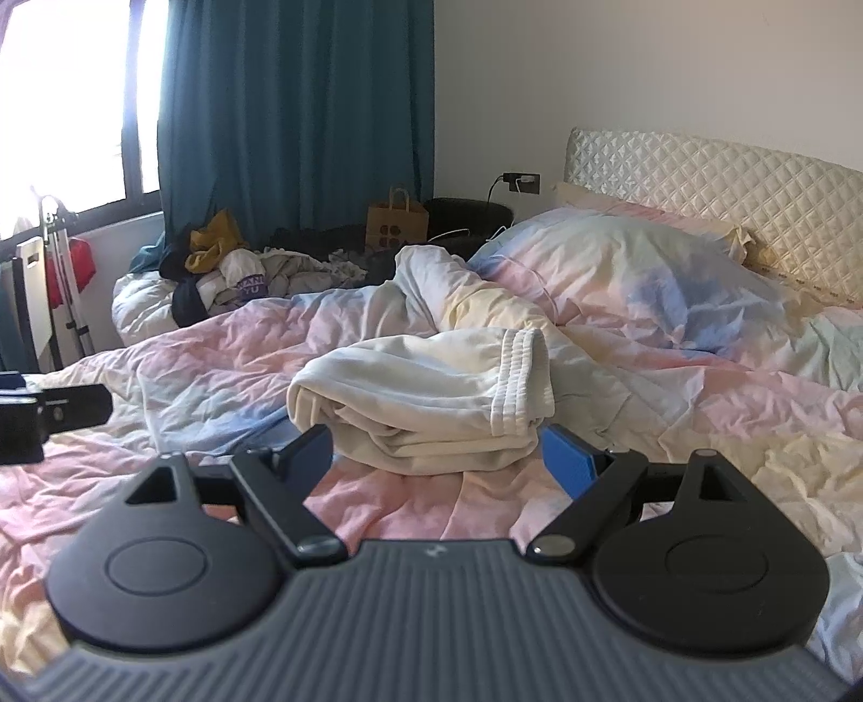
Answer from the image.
Width-wise, the ribbed white waistband @ (512, 385) comes in at 5.7 centimetres.
The direct distance between the ribbed white waistband @ (512, 385) and the pastel duvet @ (701, 422) works out to 27.9 centimetres.
